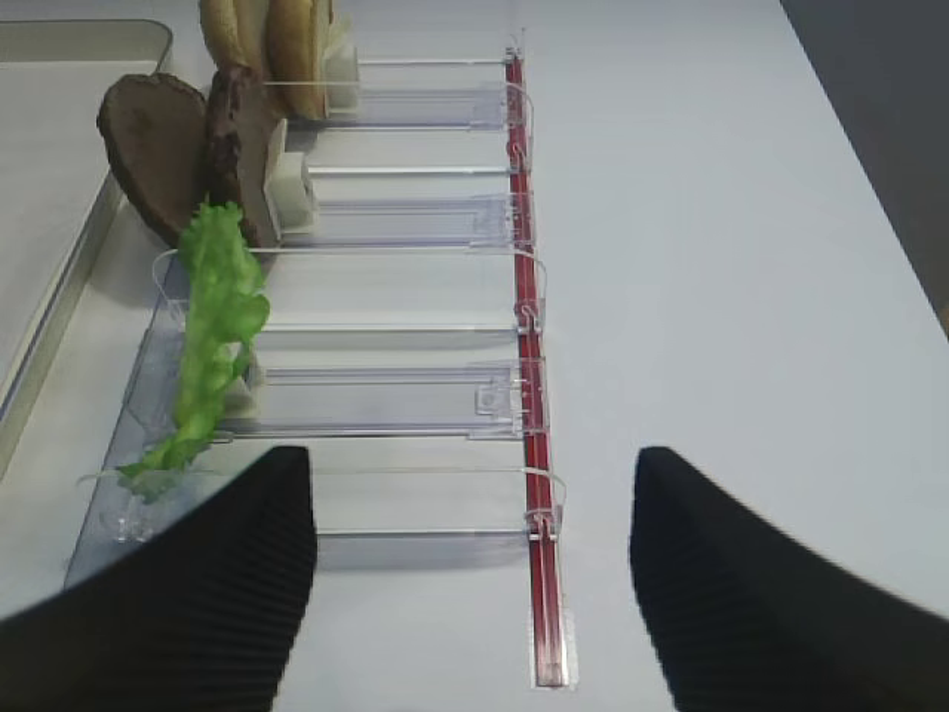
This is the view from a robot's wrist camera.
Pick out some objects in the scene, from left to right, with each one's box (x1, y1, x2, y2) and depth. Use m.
- gray tray: [0, 21, 172, 478], 0.411 m
- clear plastic dispenser rack: [68, 0, 574, 688], 0.352 m
- bread bun: [96, 73, 206, 248], 0.340 m
- green lettuce leaf: [119, 203, 270, 491], 0.249 m
- bread bun: [199, 0, 271, 80], 0.378 m
- bread bun: [206, 65, 279, 248], 0.324 m
- bread bun: [265, 0, 332, 119], 0.386 m

